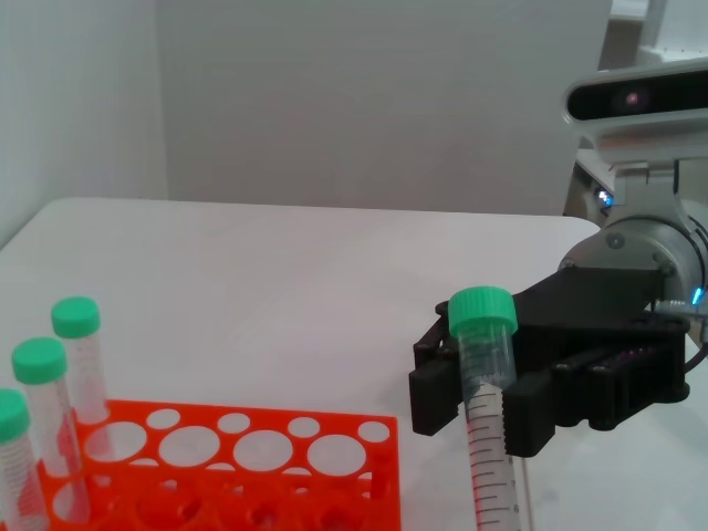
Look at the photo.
What depth would a depth sensor at the camera report for the surface at (299, 339)? Answer in mm.
Answer:
~559 millimetres
Please tell me the depth of the surface at (118, 262) as seen from the camera. Answer in mm.
Answer:
~655 millimetres
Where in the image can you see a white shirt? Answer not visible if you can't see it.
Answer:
not visible
How far back from the lens is the pale wall located at (375, 101)? Answer in mm. Answer not visible if you can't see it.
Answer:
~1110 millimetres
